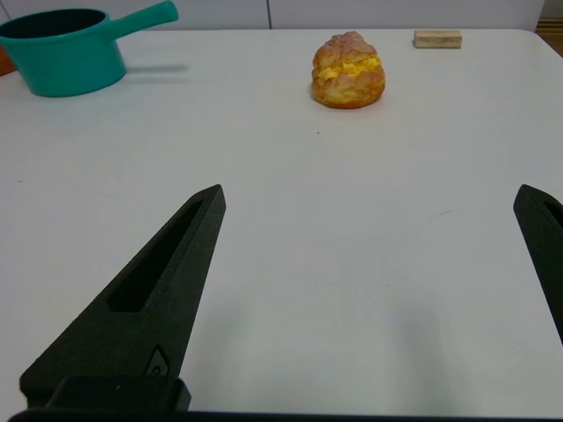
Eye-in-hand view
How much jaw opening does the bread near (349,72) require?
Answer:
6.8 cm, roughly.
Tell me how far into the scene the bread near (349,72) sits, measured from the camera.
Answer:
Somewhere near 35.8 cm.
